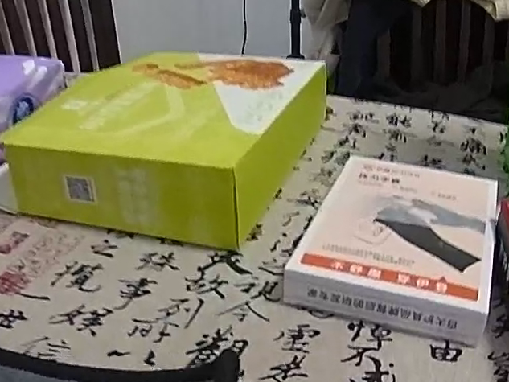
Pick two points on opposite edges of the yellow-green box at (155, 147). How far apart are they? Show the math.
True size ≈ 19.5 cm
Opposite edges: (3, 138), (300, 156)
Size in the image = √((300 - 3)² + (156 - 138)²) = 298 px
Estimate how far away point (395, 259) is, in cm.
27.7
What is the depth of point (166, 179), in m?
0.316
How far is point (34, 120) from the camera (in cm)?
37.1
